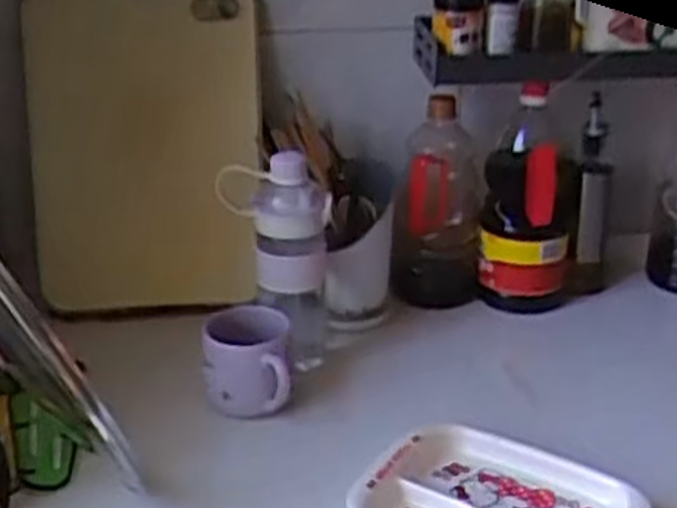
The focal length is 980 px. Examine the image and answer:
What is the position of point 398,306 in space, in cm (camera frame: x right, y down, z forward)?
(7.0, 6.1, 114.3)

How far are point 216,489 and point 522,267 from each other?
0.44 m

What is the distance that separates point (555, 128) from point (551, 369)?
26.8 cm

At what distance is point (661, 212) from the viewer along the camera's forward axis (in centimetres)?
122.0

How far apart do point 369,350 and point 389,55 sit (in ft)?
1.28

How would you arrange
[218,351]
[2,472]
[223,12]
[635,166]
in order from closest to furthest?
1. [2,472]
2. [218,351]
3. [223,12]
4. [635,166]

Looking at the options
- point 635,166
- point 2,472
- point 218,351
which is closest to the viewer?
point 2,472

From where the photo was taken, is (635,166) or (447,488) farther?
(635,166)

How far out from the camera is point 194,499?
2.909 feet

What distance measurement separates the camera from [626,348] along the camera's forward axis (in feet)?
3.78

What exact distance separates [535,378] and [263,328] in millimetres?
311

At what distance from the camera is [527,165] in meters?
1.10

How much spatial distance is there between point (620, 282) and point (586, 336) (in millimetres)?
111

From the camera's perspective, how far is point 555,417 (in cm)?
105.9

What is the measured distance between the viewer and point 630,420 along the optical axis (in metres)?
1.06

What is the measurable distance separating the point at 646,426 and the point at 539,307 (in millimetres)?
186

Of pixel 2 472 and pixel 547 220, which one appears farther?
pixel 547 220

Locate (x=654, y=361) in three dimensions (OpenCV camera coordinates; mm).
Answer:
(360, 123, 1136)

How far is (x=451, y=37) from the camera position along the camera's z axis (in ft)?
3.30

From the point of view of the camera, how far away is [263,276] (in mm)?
991

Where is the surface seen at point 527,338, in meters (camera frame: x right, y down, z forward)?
(0.218, 0.097, 1.139)

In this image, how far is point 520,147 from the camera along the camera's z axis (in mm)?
1100

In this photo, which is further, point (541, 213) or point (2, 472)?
point (541, 213)
